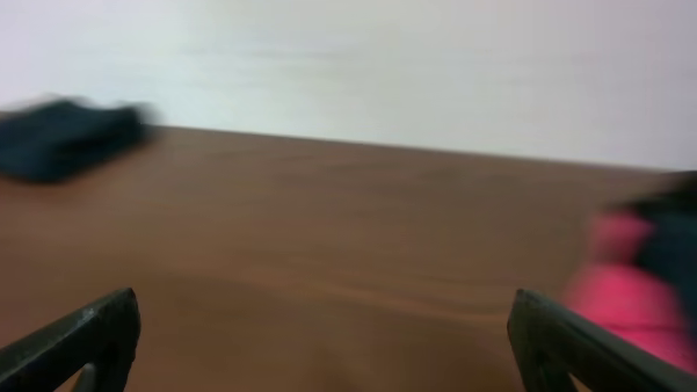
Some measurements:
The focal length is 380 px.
Would moving the gripper 97 mm in its pointing direction leave it still before the red cloth seen at (x=623, y=299)? Answer in JSON.
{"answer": true}

What's the left-right separation from the fingertips to the red cloth seen at (x=623, y=299) in mm? Roughly is fine. Answer in JSON. Count right as positive.
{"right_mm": 246}

